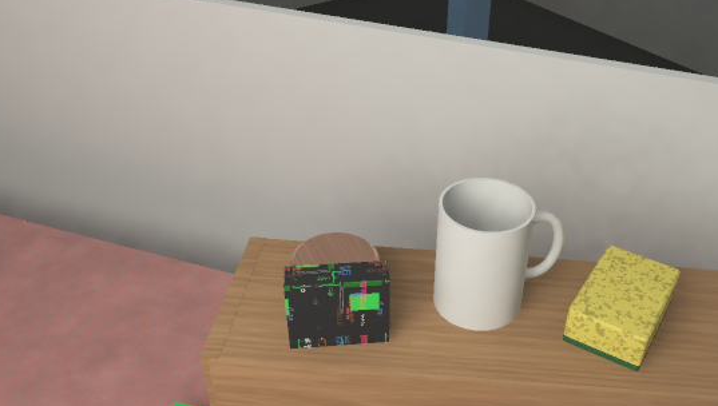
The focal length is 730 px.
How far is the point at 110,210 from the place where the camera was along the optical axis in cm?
145.2

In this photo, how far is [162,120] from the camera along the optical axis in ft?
4.158

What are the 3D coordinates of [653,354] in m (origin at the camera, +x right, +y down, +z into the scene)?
(0.265, 0.137, 0.634)

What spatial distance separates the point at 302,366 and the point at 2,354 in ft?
1.953

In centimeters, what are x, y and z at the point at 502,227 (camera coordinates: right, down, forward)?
(13.7, 2.4, 68.8)

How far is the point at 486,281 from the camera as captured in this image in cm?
62.9

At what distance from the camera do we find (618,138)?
96.4 centimetres

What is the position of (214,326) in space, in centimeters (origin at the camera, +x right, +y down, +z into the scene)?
(-13.1, 11.3, 67.8)

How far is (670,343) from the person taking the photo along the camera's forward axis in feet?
2.114

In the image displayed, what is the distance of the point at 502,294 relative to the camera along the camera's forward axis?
2.105ft

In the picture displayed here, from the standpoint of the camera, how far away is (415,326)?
2.203 ft

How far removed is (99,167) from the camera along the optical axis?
139.4 centimetres

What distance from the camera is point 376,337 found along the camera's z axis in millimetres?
651
